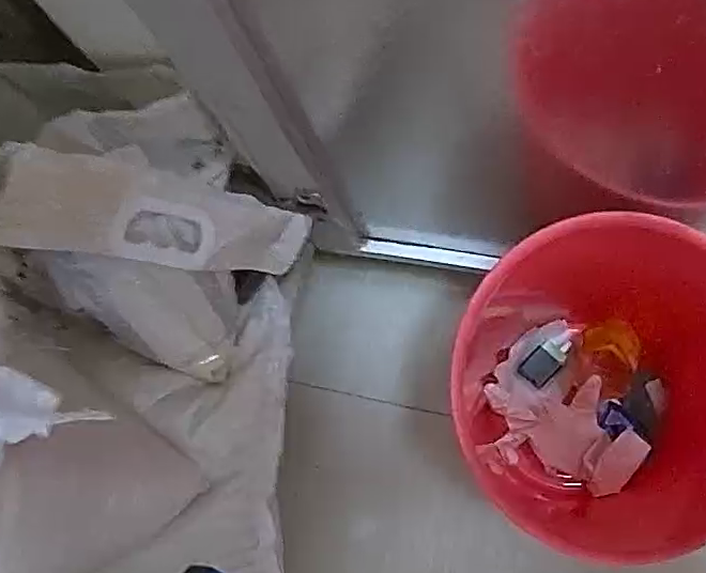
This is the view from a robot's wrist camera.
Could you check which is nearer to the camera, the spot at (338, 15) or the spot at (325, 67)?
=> Weighing the spot at (338, 15) against the spot at (325, 67) for camera distance, the nearer is the spot at (338, 15).
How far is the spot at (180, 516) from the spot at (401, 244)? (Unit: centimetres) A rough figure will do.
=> The distance separating the spot at (180, 516) and the spot at (401, 244) is roughly 29 cm.
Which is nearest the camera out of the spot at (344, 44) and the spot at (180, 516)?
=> Of the spot at (344, 44) and the spot at (180, 516), the camera is closer to the spot at (344, 44).
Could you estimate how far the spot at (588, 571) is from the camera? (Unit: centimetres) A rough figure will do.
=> The image puts the spot at (588, 571) at a depth of 53 cm.
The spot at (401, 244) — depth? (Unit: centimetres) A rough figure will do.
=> The scene depth at the spot at (401, 244) is 57 cm.
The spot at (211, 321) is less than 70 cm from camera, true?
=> Yes
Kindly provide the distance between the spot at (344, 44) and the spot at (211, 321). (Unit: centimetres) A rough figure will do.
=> Measured point to point, the spot at (344, 44) and the spot at (211, 321) are 25 cm apart.
